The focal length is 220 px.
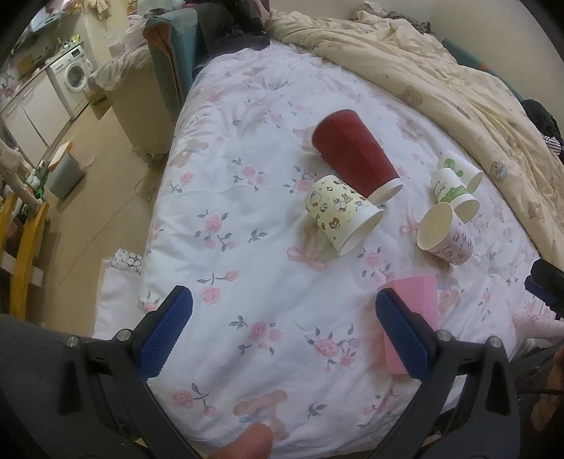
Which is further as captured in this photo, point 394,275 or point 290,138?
point 290,138

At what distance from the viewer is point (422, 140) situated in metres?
0.376

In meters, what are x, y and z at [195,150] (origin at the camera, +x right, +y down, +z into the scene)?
(-0.130, -0.112, 0.289)

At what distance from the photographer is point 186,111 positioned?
0.359 m

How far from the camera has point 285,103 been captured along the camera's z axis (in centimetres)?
38.0

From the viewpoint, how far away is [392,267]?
9.61 inches

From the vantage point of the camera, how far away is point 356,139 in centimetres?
25.4

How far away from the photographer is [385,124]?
0.390m

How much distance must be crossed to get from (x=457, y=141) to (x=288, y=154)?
0.432 meters

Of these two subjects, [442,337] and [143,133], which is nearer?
[442,337]

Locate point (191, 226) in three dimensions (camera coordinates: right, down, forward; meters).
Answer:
(-0.106, -0.001, 0.236)

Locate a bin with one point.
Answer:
(65,173)

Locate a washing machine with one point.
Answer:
(72, 76)

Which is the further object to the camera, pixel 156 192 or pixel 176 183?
pixel 156 192

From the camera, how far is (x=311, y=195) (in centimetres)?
23.2

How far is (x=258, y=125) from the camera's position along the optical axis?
339 millimetres

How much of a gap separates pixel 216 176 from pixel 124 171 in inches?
39.38

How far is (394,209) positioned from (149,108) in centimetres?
80.7

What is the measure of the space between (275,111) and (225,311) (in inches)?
13.53

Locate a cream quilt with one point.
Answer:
[441,71]
